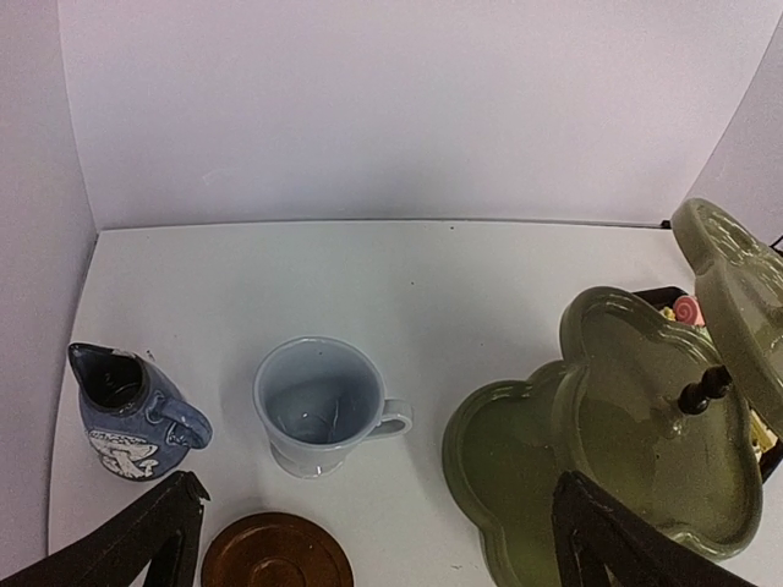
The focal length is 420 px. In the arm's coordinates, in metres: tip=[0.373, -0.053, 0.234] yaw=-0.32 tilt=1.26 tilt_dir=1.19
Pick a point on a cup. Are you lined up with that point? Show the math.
Cup: at (319, 396)
Spot straight below the gripper: (314, 584)
Gap right in the picture ≈ -0.010 m
Gap up in the picture ≈ 0.139 m
Picture right, in the arm's axes = (cos(yaw), sin(yaw)) = (cos(-0.32), sin(-0.32)) = (0.949, -0.315)
Picture up, in the arm's axes = (-sin(yaw), cos(yaw)) = (0.315, 0.949)
Move = gap right * picture right + gap up * picture up = -0.010 * (0.949, -0.315) + 0.139 * (0.315, 0.949) = (0.034, 0.135) m
Target = tip + move = (0.373, -0.053) + (0.034, 0.135) = (0.407, 0.082) m
Length of the move = sqrt(0.034^2 + 0.135^2) = 0.139 m
Lined up (within 0.02 m)? 0.139 >= 0.02, so no
